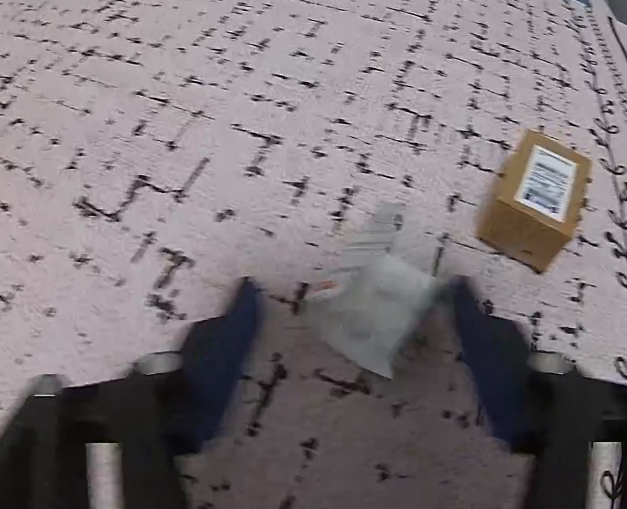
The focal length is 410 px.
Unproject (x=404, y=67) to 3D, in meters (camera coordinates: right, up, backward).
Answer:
(0.050, 0.102, -0.204)

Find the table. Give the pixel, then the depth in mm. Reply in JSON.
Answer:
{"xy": [155, 57], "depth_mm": 198}

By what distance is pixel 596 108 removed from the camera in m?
0.203

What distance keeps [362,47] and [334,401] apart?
0.190m

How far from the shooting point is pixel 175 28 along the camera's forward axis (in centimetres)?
21.5

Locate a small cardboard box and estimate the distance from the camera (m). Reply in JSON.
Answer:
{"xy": [536, 199], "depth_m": 0.125}

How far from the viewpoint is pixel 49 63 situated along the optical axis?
0.195 m

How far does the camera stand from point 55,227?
0.465ft

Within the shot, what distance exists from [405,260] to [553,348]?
6.5 centimetres

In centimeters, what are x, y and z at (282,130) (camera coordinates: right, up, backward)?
(-1.4, 5.4, -17.3)

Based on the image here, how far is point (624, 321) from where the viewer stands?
13.2 centimetres

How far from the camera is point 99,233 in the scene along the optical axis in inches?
5.60

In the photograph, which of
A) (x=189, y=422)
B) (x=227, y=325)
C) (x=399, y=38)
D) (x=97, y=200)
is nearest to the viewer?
(x=189, y=422)

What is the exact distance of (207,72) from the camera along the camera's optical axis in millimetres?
193

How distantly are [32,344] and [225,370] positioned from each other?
8.6 centimetres

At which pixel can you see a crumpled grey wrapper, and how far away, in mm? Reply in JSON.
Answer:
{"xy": [377, 315], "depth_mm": 133}

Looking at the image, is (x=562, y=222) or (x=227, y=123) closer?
(x=562, y=222)

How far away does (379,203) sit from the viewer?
15.6 centimetres

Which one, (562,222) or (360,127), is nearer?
(562,222)

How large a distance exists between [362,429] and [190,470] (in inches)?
2.07
